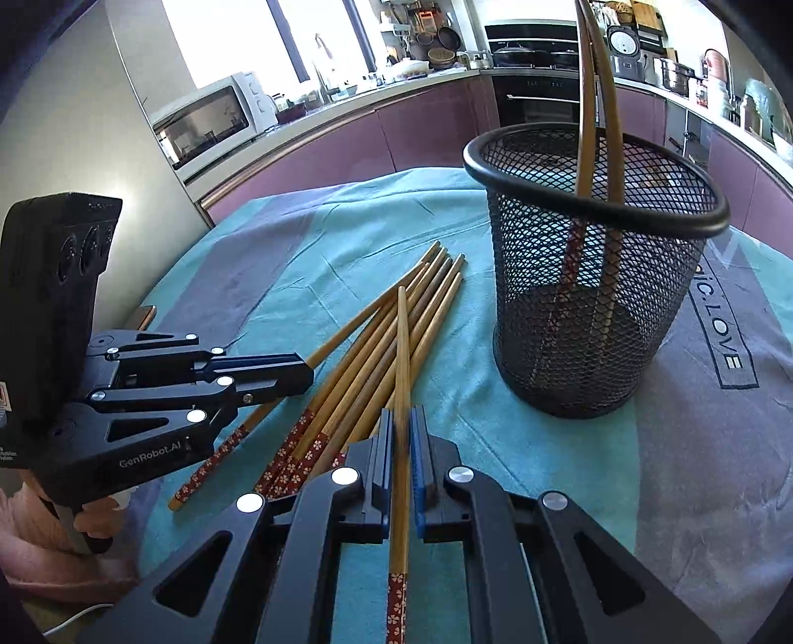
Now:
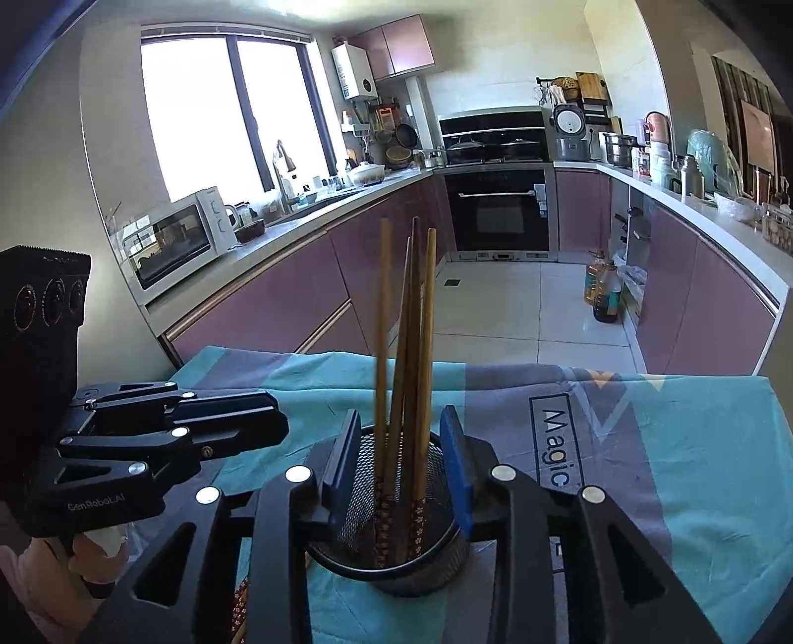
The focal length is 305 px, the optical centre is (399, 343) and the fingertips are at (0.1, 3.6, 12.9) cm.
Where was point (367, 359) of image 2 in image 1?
[458, 169]
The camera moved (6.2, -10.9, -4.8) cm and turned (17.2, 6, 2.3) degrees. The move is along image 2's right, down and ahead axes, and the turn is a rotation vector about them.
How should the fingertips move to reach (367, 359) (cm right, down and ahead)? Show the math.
Same point in image 1: (458, 169)
Lens distortion: too large to triangulate
Depth by eye ~ 36.0 cm
Right of the camera = (x - centre x) * depth / focal length = (367 - 399) * 36.0 / 305 = -3.8 cm
Down from the camera = (y - centre y) * depth / focal length = (359 - 343) * 36.0 / 305 = 1.9 cm
Offset = (right, down, depth) - fingertips = (-3.8, 1.9, 36.0) - (0.1, 3.6, 12.9) = (-3.9, -1.7, 23.1) cm
Would closing now pinch that exact spot? no
